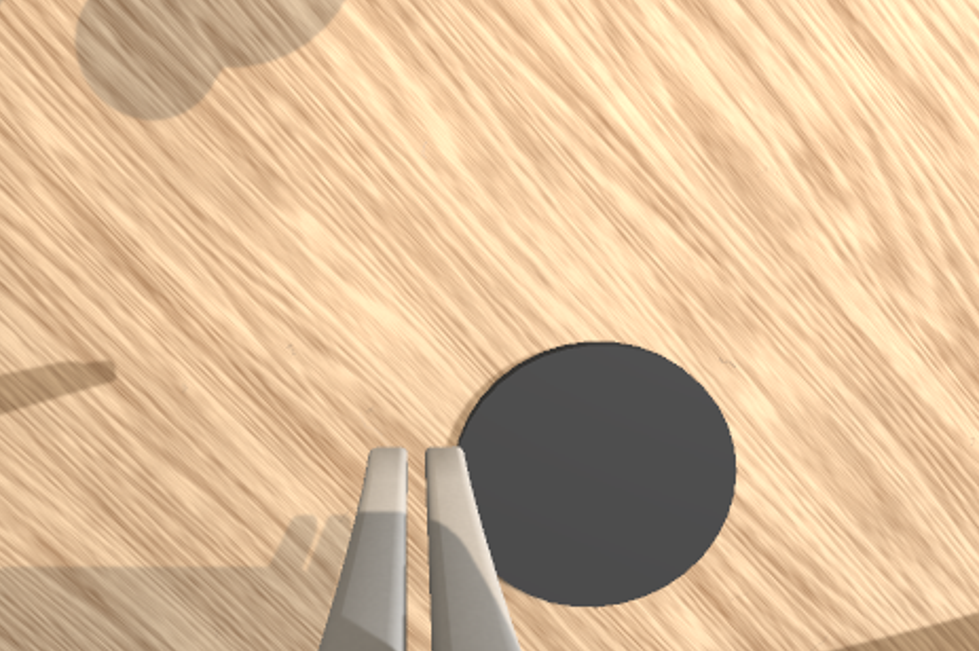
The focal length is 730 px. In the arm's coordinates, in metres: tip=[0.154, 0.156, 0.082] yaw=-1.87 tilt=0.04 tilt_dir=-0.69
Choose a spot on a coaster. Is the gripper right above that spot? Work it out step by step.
Coaster: pixel (597, 472)
Spot straight below the gripper: (408, 302)
Offset right in the image ≈ 0.058 m
Offset up in the image ≈ -0.055 m
Image right, in the arm's axes = (cos(yaw), sin(yaw)) = (cos(-1.87), sin(-1.87)) = (-0.295, -0.956)
Image up, in the arm's axes = (-sin(yaw), cos(yaw)) = (0.956, -0.295)
Move = offset right × image right + offset up × image up = 0.058 × (-0.295, -0.956) + (-0.055) × (0.956, -0.295) = (-0.070, -0.039) m
Goal = tip + move = (0.154, 0.156) + (-0.070, -0.039) = (0.084, 0.117) m
Length of the move = √((-0.070)² + (-0.039)²) = 0.080 m
Lined up (within 0.02 m)? 0.080 ≥ 0.02, so no
